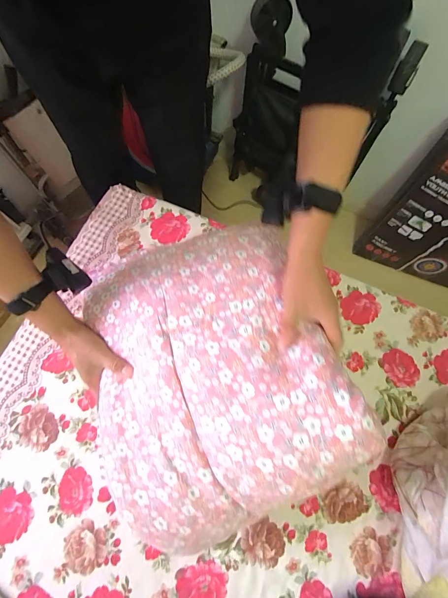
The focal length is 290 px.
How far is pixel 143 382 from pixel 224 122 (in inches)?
44.81

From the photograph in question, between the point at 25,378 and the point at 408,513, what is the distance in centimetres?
73.4

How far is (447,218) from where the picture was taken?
0.92 meters

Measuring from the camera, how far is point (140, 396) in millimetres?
363

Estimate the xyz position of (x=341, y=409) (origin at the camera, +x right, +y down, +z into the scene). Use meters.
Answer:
(0.120, 0.113, 0.293)

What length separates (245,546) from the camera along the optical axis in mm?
497

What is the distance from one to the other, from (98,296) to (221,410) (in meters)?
0.27

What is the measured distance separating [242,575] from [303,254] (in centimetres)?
54.3

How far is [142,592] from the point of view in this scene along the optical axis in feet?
1.55

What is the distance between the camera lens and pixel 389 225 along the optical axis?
1050 mm

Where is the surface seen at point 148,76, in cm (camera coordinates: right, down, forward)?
(-14.0, -41.2, 53.0)

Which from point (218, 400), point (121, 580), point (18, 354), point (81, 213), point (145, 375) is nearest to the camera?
point (218, 400)

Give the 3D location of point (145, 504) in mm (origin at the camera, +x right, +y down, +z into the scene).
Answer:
(-93, 244, 340)

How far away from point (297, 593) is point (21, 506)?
1.632 feet

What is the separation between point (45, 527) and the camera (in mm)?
498

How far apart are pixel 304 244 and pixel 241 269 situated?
10.1 cm

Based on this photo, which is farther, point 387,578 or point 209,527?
point 387,578

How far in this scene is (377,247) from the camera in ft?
3.73

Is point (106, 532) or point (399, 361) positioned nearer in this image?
point (106, 532)

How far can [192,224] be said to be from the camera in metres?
0.66

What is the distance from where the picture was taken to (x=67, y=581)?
475 mm

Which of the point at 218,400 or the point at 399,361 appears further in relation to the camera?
the point at 399,361

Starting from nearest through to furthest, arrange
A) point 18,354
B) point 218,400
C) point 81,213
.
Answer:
point 218,400 < point 18,354 < point 81,213
